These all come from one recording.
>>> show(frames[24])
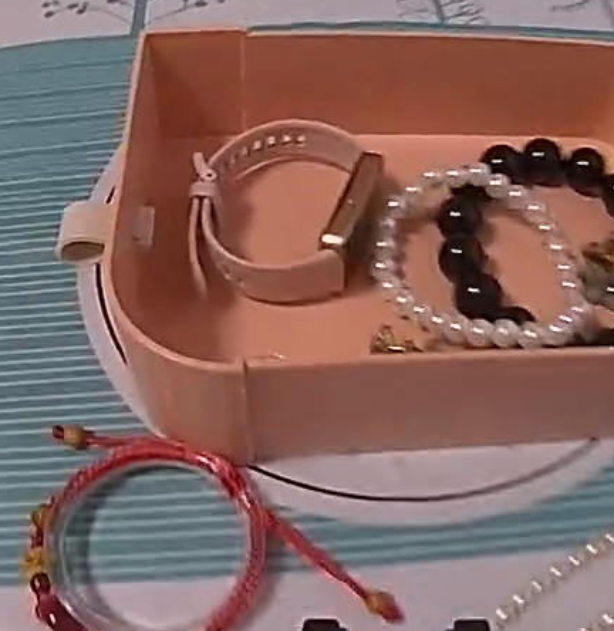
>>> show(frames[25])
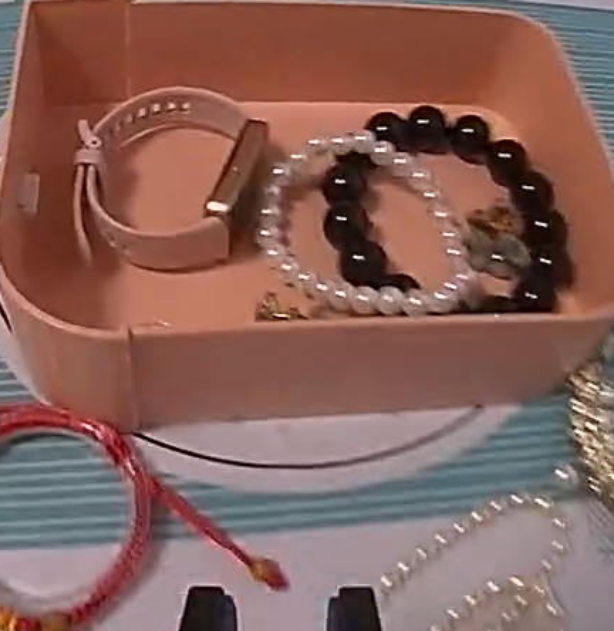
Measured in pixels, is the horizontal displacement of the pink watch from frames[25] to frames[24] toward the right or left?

Right.

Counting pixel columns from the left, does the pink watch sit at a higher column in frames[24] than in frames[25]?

Yes.

